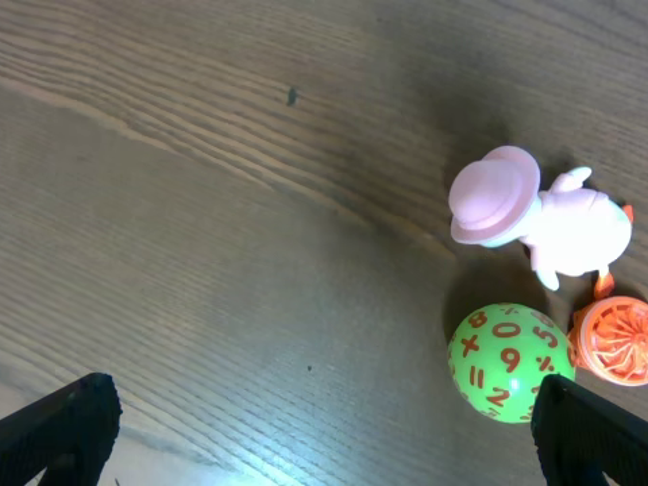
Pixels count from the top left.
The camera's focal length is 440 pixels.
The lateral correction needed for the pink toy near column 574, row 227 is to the right.
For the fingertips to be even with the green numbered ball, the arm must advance 11.0 cm.
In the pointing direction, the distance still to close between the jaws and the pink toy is 16.5 cm.
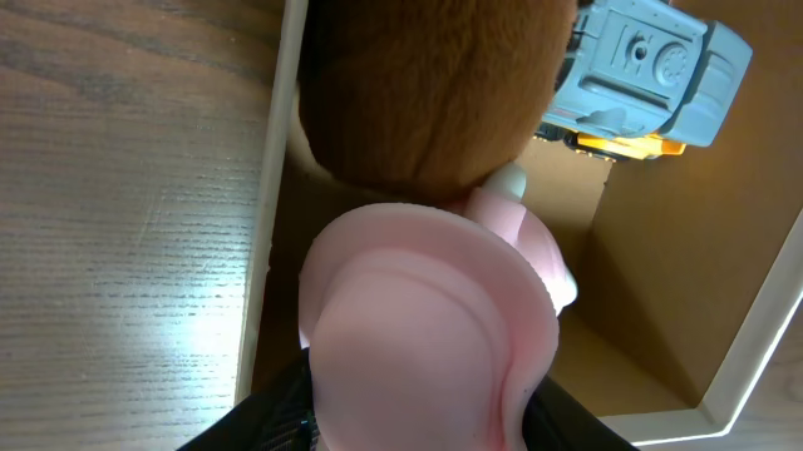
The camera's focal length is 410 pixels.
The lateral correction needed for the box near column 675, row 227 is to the right.
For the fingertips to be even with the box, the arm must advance 9.6 cm.
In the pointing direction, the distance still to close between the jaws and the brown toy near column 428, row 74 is 3.7 cm.
